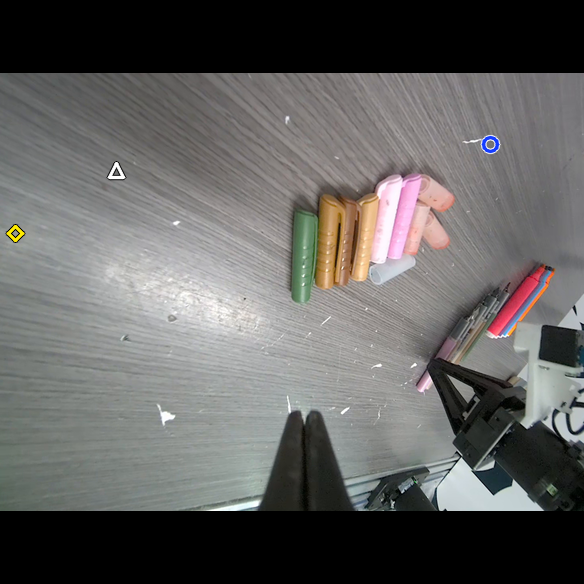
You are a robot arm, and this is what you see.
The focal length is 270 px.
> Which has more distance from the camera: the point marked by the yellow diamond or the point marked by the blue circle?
the point marked by the blue circle
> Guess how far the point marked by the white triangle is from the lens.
11.3 cm
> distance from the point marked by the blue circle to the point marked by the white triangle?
26.6 cm
